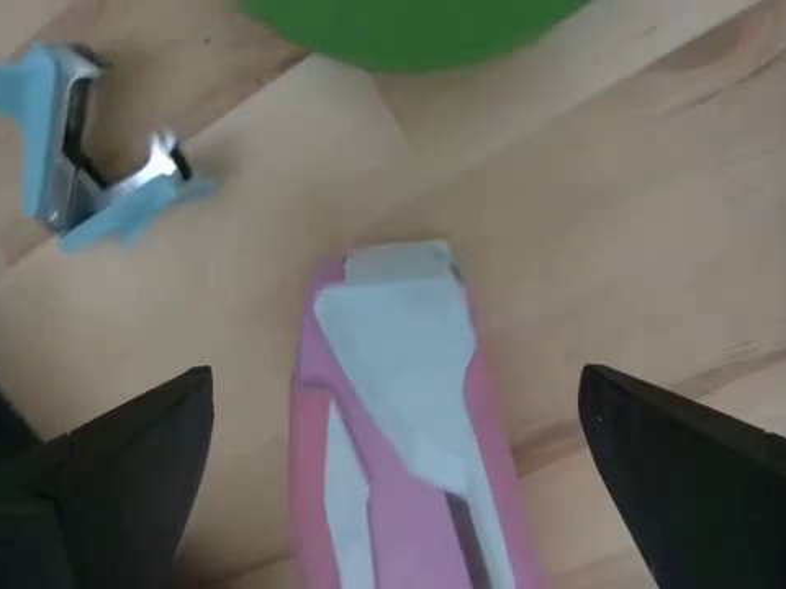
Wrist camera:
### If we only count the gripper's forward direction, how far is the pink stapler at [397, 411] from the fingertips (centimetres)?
Something like 1.5 cm.

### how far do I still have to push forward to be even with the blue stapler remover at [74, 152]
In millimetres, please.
Still 47 mm.

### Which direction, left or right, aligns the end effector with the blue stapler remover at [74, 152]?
It's left for the blue stapler remover at [74, 152].

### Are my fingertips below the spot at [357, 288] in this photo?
Yes.

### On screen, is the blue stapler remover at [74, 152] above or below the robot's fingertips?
In the camera image, the blue stapler remover at [74, 152] is above the robot's fingertips.

